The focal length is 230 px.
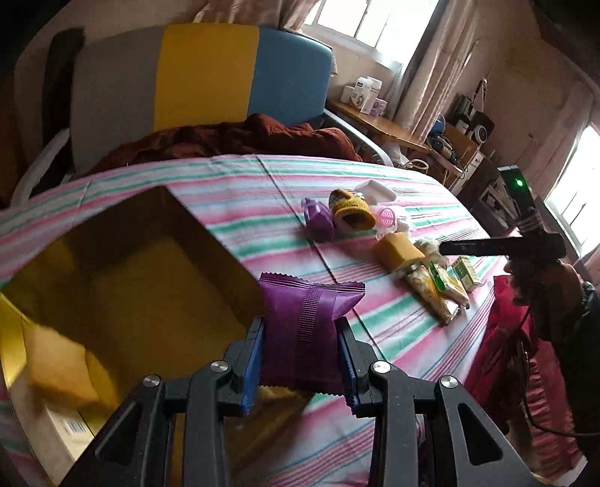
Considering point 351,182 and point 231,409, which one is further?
point 351,182

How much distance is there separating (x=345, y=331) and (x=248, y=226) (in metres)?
0.238

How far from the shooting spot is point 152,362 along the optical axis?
167 millimetres

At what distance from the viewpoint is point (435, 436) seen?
4.8 cm

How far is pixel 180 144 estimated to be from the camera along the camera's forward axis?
51.2cm

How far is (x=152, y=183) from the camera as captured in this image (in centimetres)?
30.8

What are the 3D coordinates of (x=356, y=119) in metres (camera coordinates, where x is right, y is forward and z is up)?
(0.294, 0.990, 0.732)

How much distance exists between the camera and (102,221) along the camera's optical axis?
0.632 ft

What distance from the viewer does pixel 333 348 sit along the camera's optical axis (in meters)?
0.098

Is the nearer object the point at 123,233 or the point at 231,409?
the point at 231,409

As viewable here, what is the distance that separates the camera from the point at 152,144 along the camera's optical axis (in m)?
0.458

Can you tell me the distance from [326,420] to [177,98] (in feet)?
3.214

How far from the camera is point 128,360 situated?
0.158 m

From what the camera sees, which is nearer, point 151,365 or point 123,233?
point 151,365

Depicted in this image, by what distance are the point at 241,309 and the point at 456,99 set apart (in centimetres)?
278.8

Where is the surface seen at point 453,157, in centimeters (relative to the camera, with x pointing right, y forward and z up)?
(124.4, 141.3, 84.3)

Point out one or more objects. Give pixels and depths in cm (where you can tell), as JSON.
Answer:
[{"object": "gold box", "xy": [158, 210], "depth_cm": 24.8}, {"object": "chair", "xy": [203, 75], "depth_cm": 58.2}, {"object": "white carton", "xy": [56, 427]}, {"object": "yellow sponge", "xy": [56, 363]}, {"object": "purple snack packet", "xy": [304, 330], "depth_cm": 10.1}]

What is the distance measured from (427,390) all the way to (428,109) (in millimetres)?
1868
